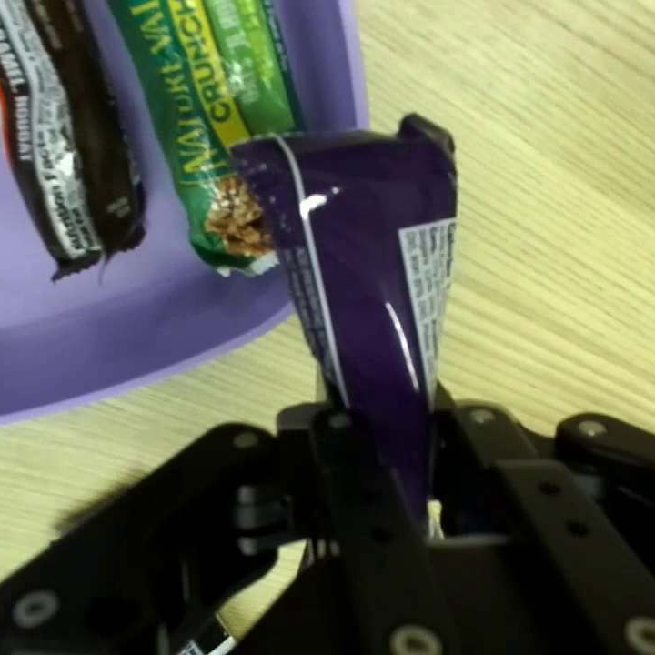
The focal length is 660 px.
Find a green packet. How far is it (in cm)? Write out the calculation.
Position in the image: (209, 60)
Opposite edges: (161, 144), (294, 98)
Size in pixels = sqrt((294 - 161)**2 + (144 - 98)**2) = 141 px
Real size ~ 3.8 cm
Depth = focal length * real size / size in pixels = 660 * 3.8 / 141 = 17.8 cm
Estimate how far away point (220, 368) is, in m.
0.243
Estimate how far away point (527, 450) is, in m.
0.114
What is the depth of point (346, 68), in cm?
17.4
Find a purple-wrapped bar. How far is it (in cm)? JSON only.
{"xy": [355, 189], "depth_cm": 12.2}
